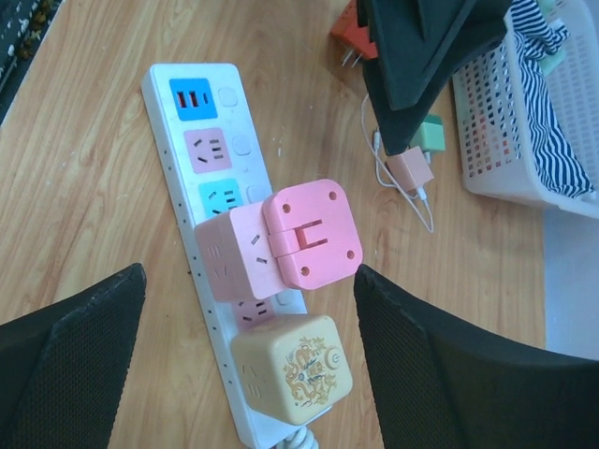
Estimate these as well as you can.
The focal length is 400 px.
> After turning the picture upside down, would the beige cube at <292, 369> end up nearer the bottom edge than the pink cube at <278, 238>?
no
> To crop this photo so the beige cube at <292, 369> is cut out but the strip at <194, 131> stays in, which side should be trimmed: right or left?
right
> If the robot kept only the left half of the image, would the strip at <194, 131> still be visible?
yes
